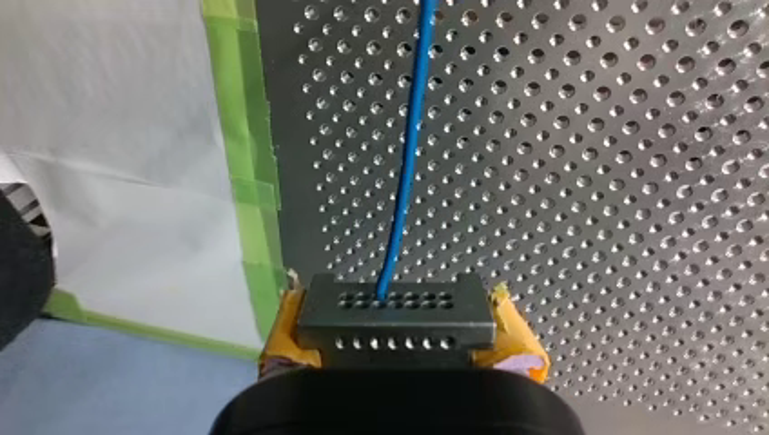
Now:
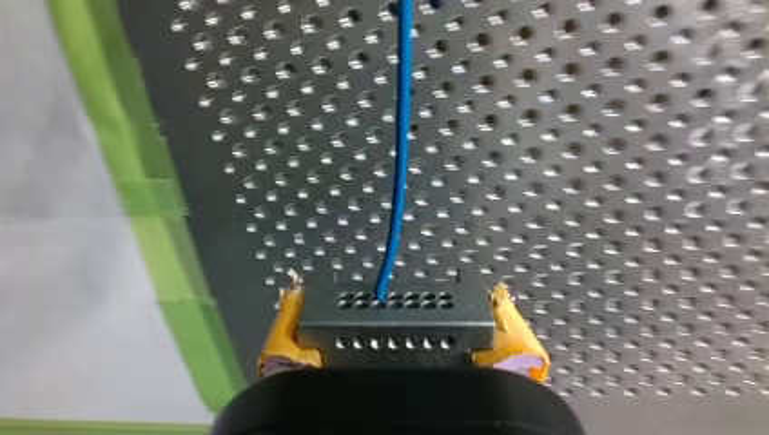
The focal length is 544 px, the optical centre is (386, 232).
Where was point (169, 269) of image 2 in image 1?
[257, 242]
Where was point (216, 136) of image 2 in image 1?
[314, 164]
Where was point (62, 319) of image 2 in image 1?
[164, 256]
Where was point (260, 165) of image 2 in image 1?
[342, 190]
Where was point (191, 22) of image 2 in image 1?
[314, 89]
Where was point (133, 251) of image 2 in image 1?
[232, 224]
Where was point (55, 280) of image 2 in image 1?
[166, 229]
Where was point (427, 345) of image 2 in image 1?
moved
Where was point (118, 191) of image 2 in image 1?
[232, 183]
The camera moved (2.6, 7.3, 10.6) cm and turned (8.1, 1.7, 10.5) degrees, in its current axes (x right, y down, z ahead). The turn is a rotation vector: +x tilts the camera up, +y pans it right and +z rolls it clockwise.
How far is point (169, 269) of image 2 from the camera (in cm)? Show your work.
Match in image 1: (257, 242)
Lens distortion: small
With the camera's turn undone = (257, 242) rotated by (-8.1, -1.7, -10.5) degrees = (249, 345)
Disparity in x = 249 - 169 = 80 px
Pixels from centre = 249 - 386 = -137 px
Depth = (focal length · move right - pixels from centre · move ahead) / disparity = (544 · 2.6 - (-137) · 10.6) / 80 = (1414.4 - (-1452.2)) / 80 = 2866.6 / 80 = 35.8 cm
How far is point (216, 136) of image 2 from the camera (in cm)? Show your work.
Match in image 1: (314, 164)
Lens distortion: small
With the camera's turn undone = (314, 164) rotated by (-8.1, -1.7, -10.5) degrees = (294, 256)
Disparity in y = 256 - 136 = 120 px
Pixels from centre = 256 - 232 = 24 px
Depth = (focal length · move down - pixels from centre · move ahead) / disparity = (544 · 7.3 - 24 · 10.6) / 120 = (3971.2 - 254.4) / 120 = 3716.8 / 120 = 31.0 cm
